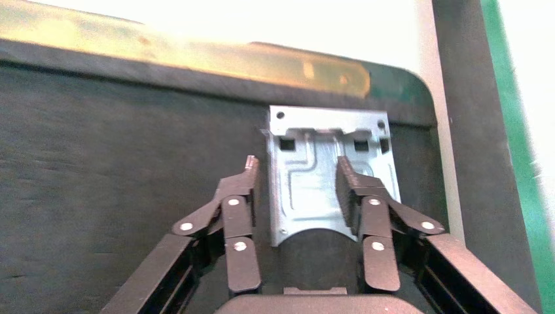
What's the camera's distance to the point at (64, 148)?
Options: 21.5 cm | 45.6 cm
21.5 cm
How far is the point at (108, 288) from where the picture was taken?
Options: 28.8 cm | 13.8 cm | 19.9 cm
19.9 cm
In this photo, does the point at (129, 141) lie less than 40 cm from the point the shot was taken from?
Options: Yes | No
Yes
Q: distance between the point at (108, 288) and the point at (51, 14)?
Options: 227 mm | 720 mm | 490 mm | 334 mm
227 mm
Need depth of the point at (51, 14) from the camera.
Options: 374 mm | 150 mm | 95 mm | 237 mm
237 mm
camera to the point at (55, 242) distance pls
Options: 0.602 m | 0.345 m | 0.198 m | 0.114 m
0.198 m
